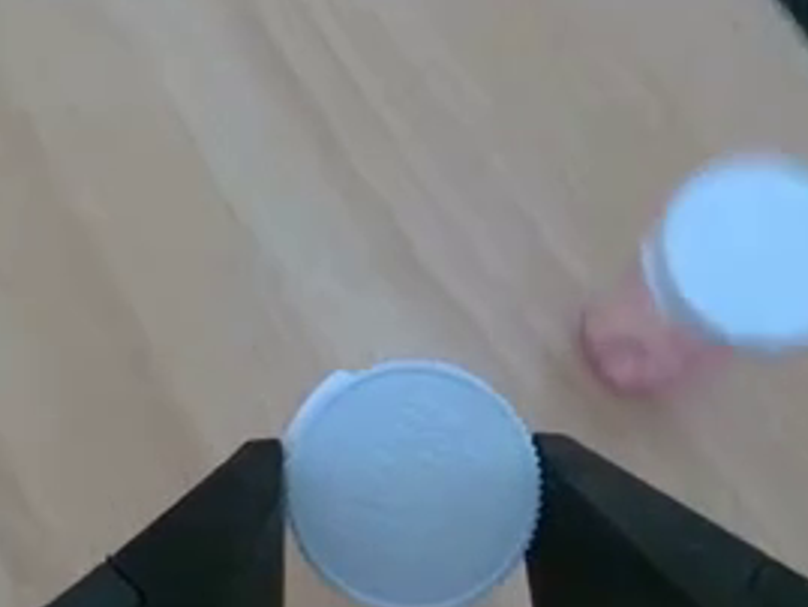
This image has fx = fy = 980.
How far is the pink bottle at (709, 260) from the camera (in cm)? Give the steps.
Real span ≈ 2.4 cm
Edge pixels: (687, 181), (735, 349)
Span in pixels = √((735 - 687)² + (349 - 181)²) = 175 px
Distance from the camera = focal length · real span / span in pixels = 980 · 2.4 / 175 = 13.4 cm
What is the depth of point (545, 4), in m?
0.208
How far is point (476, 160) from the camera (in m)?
0.201
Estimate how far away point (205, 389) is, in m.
0.193
